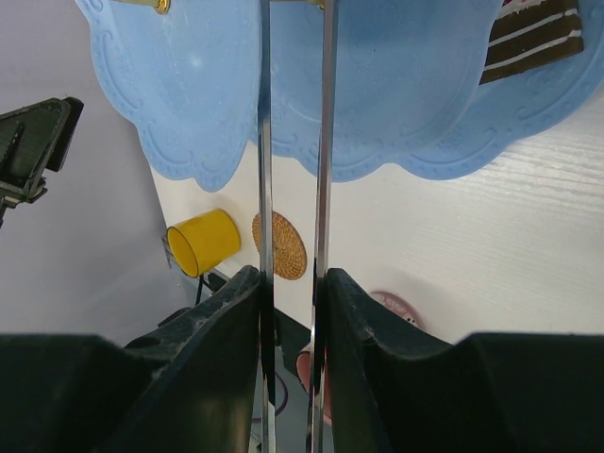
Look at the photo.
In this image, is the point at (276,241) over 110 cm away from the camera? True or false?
False

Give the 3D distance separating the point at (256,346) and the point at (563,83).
23.3 cm

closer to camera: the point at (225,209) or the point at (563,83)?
The point at (563,83)

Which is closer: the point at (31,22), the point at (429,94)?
The point at (429,94)

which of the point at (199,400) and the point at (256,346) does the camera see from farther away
The point at (256,346)

